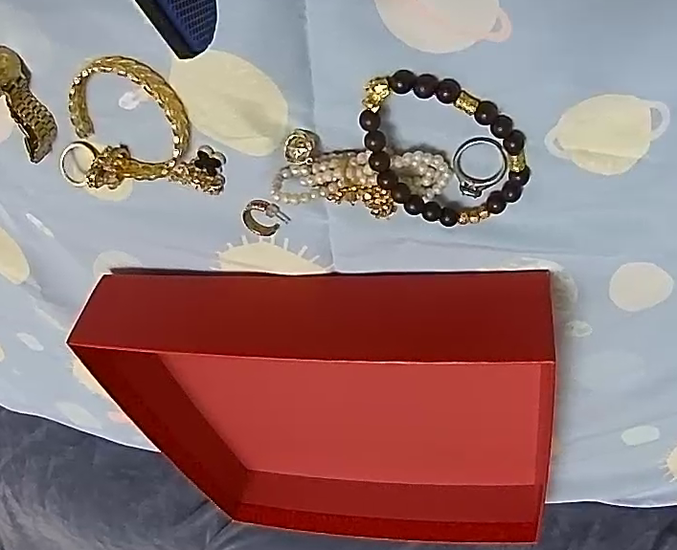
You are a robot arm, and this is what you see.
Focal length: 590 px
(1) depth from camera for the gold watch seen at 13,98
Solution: 240 millimetres.
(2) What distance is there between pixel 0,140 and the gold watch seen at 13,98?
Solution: 43 millimetres.
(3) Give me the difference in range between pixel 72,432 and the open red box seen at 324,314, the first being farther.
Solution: 723 millimetres.
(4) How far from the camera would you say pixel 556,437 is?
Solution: 355 millimetres.
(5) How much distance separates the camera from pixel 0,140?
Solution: 272 millimetres.
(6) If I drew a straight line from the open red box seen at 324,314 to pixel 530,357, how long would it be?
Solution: 92 millimetres.
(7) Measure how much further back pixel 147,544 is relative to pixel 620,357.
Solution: 625 millimetres.
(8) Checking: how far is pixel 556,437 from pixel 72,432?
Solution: 911 millimetres.
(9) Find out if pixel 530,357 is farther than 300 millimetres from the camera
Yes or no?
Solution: No.
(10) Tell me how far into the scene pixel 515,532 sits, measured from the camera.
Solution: 393 millimetres.
